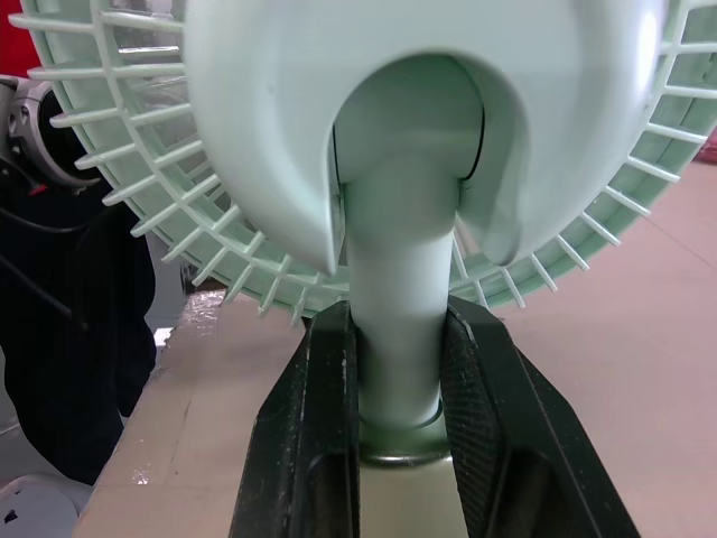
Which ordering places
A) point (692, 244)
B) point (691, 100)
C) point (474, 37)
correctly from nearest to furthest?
point (474, 37)
point (691, 100)
point (692, 244)

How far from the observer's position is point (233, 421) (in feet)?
0.712

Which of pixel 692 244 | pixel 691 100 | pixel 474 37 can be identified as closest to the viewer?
pixel 474 37

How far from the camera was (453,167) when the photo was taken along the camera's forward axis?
64 millimetres

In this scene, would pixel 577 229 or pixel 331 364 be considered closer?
pixel 331 364

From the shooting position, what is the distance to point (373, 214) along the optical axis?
6.8cm

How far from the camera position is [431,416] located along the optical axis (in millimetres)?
94

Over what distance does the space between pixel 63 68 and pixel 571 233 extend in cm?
10.9

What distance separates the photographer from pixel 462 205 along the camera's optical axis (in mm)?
69

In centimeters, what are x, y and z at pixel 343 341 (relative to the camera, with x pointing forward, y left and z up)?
(7.1, 0.3, -1.1)

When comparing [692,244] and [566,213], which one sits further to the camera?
[692,244]

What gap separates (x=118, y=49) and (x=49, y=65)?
1.3cm

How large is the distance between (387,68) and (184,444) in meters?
0.205

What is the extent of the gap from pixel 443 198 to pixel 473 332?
0.023 m

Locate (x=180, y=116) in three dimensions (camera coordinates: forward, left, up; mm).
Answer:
(87, 36, 31)

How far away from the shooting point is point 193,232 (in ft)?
0.309

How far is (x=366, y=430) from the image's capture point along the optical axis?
93mm

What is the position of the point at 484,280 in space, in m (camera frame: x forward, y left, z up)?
(0.107, -0.030, -0.003)

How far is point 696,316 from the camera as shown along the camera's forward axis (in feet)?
0.887

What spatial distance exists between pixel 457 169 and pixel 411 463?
0.200ft

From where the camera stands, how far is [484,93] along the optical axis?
57 millimetres

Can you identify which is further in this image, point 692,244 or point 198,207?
point 692,244

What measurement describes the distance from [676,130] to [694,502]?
0.166m
